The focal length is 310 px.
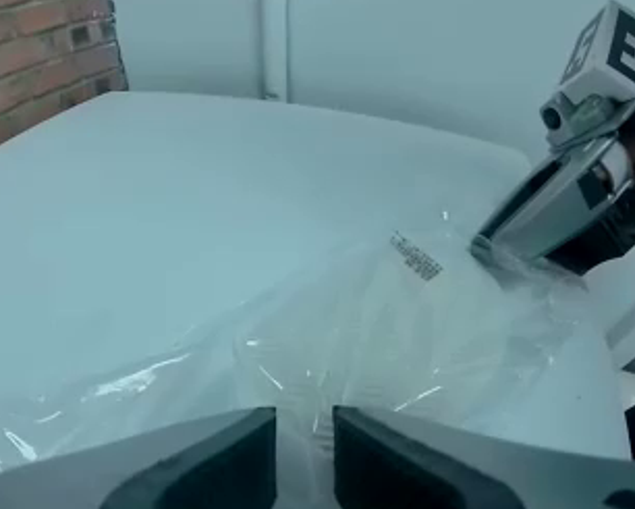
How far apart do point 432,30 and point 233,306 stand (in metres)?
0.49

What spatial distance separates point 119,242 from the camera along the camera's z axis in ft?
0.71

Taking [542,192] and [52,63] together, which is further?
[52,63]

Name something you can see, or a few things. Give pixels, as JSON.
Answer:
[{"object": "film", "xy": [351, 329]}]

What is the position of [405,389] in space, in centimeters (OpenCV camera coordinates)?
(4.3, 6.5, 14.2)

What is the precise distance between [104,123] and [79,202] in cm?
24.2

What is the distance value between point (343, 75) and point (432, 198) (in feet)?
1.08

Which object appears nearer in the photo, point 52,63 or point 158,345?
point 158,345

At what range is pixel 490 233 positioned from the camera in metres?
0.20

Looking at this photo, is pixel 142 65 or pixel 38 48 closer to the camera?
pixel 38 48

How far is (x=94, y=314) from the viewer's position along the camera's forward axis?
0.546 feet

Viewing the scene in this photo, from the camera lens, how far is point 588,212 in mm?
146

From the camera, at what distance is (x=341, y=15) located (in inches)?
17.01

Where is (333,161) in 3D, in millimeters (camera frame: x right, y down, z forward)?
(17, -102, 335)

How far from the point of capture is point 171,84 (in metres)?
0.59

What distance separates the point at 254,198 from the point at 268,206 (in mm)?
19

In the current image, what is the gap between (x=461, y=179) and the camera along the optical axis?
0.33m

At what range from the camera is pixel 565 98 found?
0.17 metres
